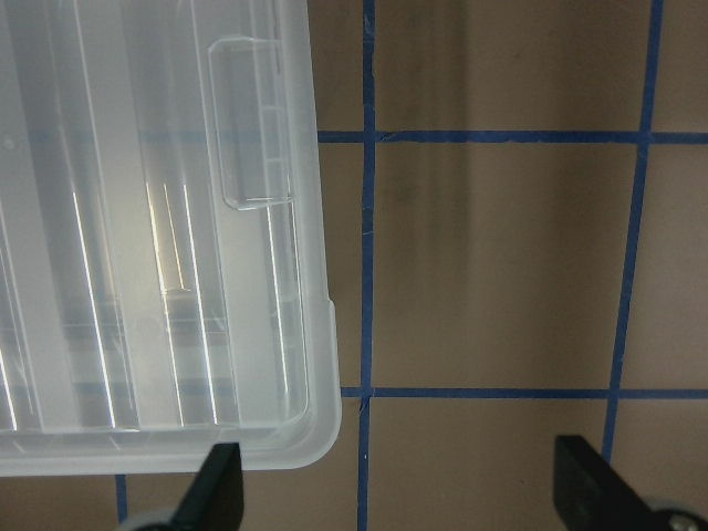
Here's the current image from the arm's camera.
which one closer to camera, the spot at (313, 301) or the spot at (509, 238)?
the spot at (313, 301)
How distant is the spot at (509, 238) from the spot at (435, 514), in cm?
29.0 cm
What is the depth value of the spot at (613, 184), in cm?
44.8 cm
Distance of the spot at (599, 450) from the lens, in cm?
50.1 cm
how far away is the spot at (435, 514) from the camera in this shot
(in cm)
51.9 cm
